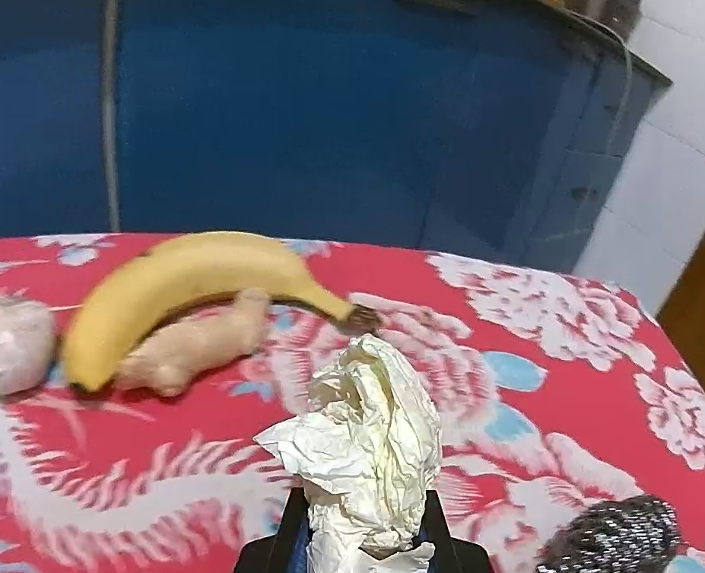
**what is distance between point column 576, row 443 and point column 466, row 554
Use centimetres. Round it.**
16 cm

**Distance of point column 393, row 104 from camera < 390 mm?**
no

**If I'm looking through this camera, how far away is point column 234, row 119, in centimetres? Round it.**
45 cm

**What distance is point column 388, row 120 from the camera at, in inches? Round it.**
23 in

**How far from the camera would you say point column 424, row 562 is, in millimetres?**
83 mm

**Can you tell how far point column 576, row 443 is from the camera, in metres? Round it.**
0.21 m

